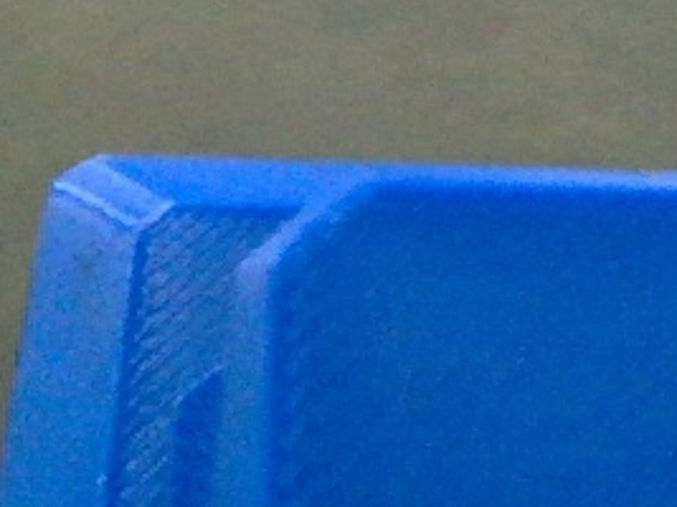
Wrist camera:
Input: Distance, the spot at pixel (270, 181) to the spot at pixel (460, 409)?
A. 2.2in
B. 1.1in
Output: B
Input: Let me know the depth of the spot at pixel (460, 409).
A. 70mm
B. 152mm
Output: A
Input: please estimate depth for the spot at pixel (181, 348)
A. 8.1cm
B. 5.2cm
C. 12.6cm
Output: A
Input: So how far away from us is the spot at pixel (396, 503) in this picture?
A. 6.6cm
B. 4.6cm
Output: A
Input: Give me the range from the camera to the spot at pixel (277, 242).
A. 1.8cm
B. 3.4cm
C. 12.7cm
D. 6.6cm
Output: D
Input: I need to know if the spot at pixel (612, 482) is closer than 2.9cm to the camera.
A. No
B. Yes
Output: A
